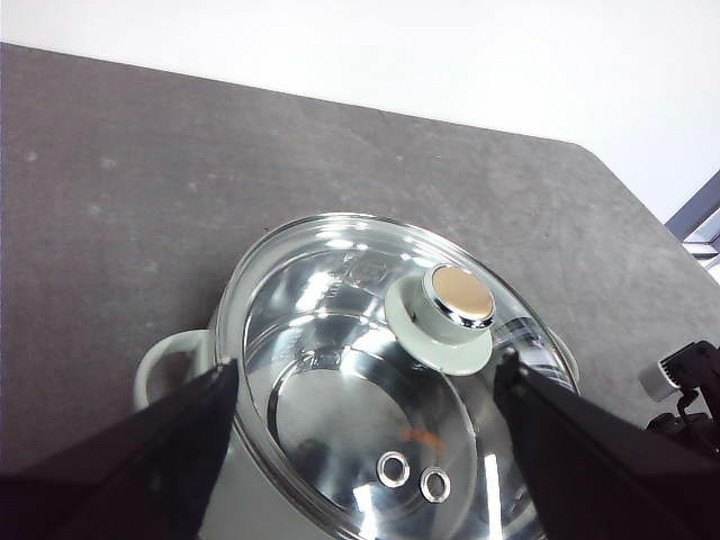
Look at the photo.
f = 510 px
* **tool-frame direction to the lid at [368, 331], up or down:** down
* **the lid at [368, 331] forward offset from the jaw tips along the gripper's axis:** 24.5 cm
